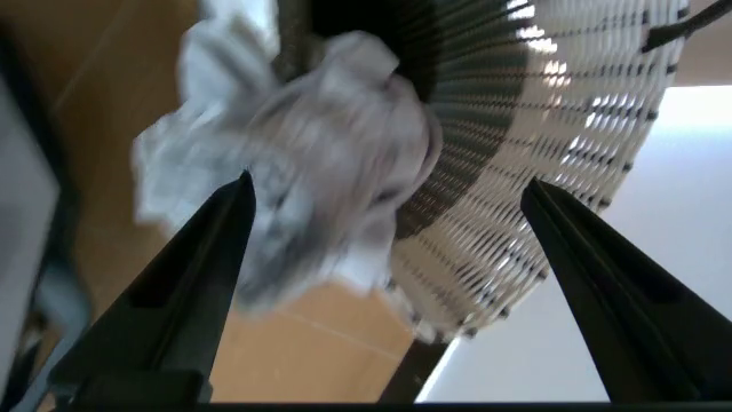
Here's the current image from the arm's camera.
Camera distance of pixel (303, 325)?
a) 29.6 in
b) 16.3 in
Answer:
a)
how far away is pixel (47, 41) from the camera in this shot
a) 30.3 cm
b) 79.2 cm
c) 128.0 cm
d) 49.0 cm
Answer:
d)
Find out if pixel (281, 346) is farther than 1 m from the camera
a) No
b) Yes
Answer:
a)
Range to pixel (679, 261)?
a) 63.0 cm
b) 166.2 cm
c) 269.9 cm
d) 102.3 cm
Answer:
a)
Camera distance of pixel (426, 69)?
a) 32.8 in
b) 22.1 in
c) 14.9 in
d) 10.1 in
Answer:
b)
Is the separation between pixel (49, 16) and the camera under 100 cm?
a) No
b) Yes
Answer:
b)
